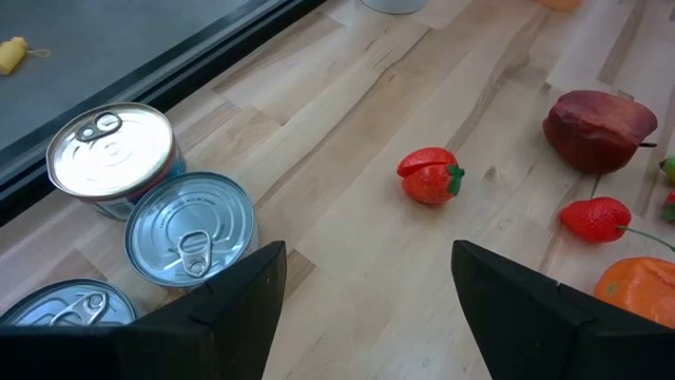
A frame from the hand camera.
lens-to-cans @ (x=190, y=226) distance: 0.232 metres
lens-to-point at (x=596, y=74) distance: 0.386 metres
lens-to-point at (x=359, y=302) distance: 0.244 metres
lens-to-point at (x=275, y=356) distance: 0.223 metres
